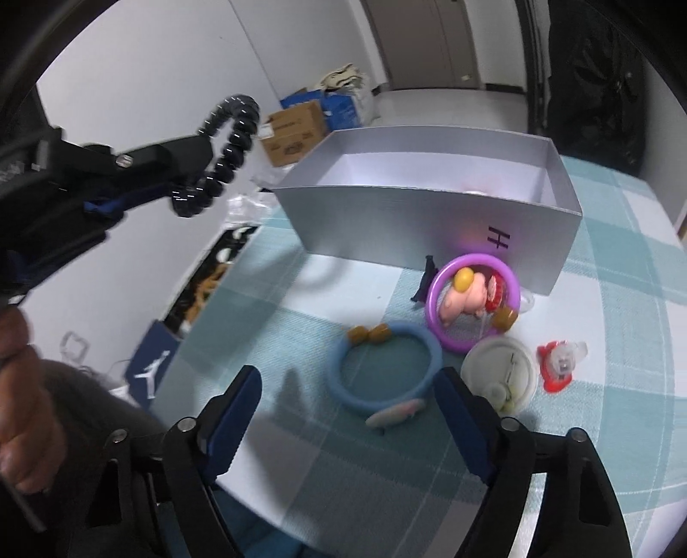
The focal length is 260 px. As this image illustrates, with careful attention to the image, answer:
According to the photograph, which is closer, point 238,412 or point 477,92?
point 238,412

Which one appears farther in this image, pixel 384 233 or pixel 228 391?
pixel 384 233

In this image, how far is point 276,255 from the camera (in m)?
0.22

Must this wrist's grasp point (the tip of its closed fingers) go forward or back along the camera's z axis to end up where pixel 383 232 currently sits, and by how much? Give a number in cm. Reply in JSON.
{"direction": "forward", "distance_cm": 2.3}

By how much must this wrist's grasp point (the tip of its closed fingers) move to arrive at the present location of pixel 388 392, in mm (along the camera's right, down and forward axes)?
(19, 12, -1)

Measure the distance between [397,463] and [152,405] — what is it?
0.644ft

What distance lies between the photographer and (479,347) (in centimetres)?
11.6

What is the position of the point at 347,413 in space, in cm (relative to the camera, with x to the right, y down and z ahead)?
(-0.1, 6.0, 12.7)

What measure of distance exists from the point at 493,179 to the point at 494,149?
27 millimetres

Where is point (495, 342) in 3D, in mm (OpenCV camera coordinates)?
(71, 22, 114)

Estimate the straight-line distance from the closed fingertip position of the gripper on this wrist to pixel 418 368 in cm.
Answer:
3.5

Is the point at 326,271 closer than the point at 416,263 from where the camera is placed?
No

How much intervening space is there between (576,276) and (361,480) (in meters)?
0.18

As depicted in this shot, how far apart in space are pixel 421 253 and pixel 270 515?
0.17 metres

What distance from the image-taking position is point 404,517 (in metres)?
0.09

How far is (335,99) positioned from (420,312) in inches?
53.73

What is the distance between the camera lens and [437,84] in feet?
5.44

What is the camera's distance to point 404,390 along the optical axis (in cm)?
12.6

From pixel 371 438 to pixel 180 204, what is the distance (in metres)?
0.13

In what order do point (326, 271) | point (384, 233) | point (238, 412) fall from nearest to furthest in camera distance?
1. point (238, 412)
2. point (384, 233)
3. point (326, 271)

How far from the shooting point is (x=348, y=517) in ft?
0.31

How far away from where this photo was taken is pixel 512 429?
0.204 feet

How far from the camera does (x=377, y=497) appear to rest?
97 mm

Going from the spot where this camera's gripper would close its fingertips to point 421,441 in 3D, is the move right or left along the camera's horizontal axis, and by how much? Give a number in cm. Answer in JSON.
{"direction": "right", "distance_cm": 3.3}

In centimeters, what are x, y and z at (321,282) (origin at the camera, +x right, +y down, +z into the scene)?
(-2.0, -1.1, 18.4)

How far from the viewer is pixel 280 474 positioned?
0.375 feet

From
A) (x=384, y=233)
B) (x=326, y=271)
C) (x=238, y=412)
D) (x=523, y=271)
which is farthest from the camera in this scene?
(x=326, y=271)
